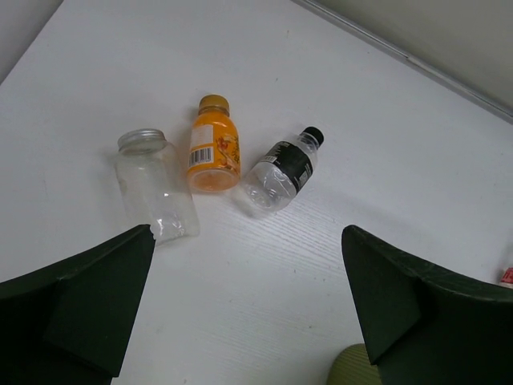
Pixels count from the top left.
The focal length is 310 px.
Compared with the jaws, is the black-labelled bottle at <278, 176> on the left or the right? right
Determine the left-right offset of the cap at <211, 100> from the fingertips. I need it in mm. left 54
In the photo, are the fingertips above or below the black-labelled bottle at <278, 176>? below
